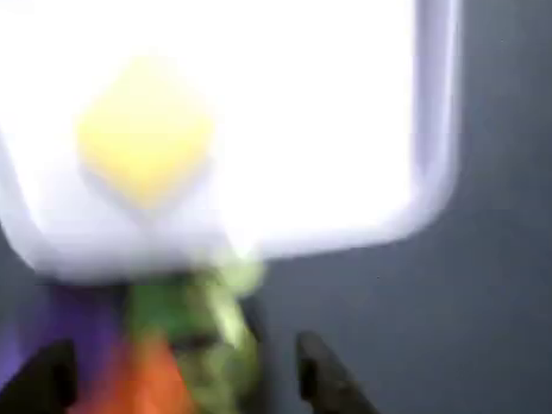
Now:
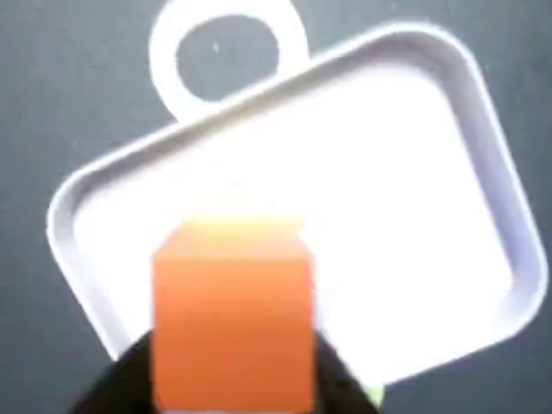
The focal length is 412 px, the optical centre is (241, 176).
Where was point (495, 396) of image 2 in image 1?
[366, 278]
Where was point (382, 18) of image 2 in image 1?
out of view
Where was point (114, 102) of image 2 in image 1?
out of view
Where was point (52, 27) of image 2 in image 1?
out of view
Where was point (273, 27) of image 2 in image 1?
out of view
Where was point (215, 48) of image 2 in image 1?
out of view
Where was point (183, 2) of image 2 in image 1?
out of view
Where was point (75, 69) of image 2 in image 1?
out of view
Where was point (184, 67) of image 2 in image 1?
out of view
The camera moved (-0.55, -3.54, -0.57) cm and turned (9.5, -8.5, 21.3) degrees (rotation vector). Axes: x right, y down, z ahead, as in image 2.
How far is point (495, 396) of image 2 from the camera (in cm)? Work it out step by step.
In image 1: (366, 278)
Lens distortion: small
Without the rotation = (366, 278) rotated by (-9.5, 8.5, -21.3) degrees = (490, 290)
Disparity in y = 290 - 396 = -106 px
Pixels from centre = 290 - 176 = 114 px
Depth = (focal length · move down - pixels from centre · move ahead) / disparity = (412 · (-3.54) - 114 · (-0.57)) / (-106) = (-1458.48 - (-64.98)) / (-106) = -1393.5 / (-106) = 13.1 cm
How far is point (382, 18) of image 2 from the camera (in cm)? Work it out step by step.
In image 1: out of view, so can't triangulate
Depth by eye ≈ 11.5 cm
